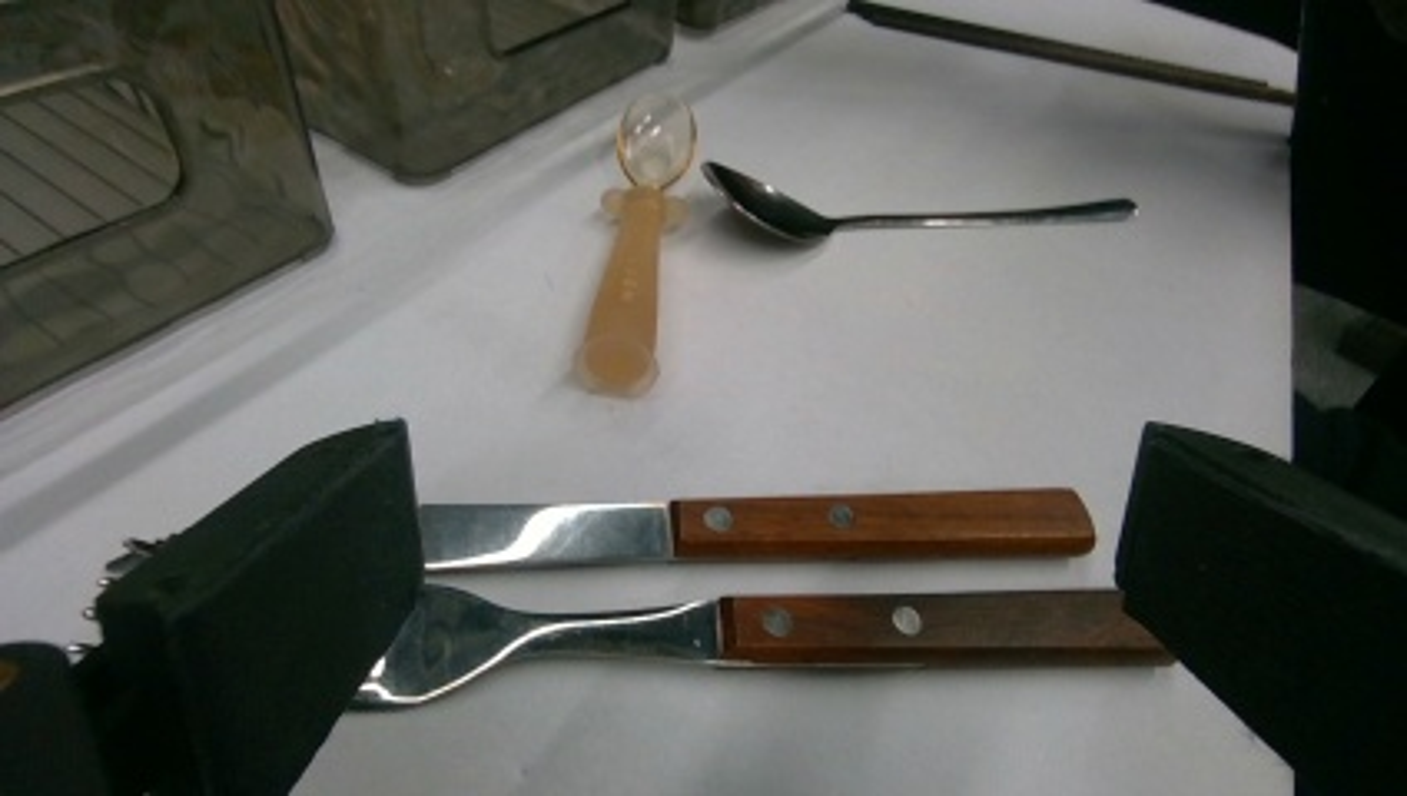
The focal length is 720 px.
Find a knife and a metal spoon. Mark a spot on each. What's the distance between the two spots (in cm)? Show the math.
Knife: pixel (1003, 522), depth: about 16.3 cm
Metal spoon: pixel (768, 207), depth: about 23.6 cm
Difference across the image: about 10.2 cm
Depth difference = 23.6 - 16.3 = 7.3 cm
Distance = sqrt(difference across the image^2 + depth difference^2) = sqrt(10.2^2 + 7.3^2) = 12.5 cm
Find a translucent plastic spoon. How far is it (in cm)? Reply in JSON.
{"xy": [618, 369], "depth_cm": 18.3}
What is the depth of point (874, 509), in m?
0.16
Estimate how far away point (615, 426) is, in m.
0.18
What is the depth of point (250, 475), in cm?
15.6
